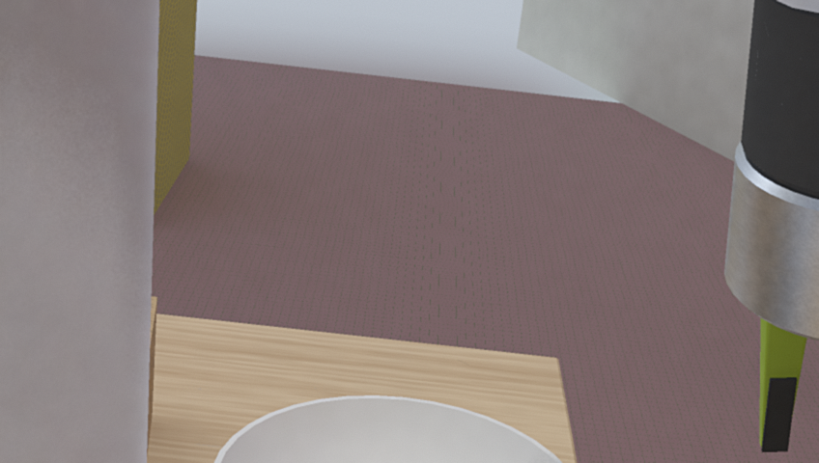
Depth comparison between pixel (785,422) and pixel (356,313): which is farther? Reply in plain English.
Of the pair pixel (785,422) and pixel (356,313), the one farther out is pixel (356,313).
Depth-wise, pixel (313,462) or pixel (70,453): which comes first? Reply in plain English.
Pixel (313,462) and pixel (70,453) differ in depth, and the closer of them is pixel (70,453).
What is the Euclidean distance between pixel (22,282) and pixel (785,422)? Reply in plain English.
Pixel (22,282) and pixel (785,422) are 14.7 inches apart.
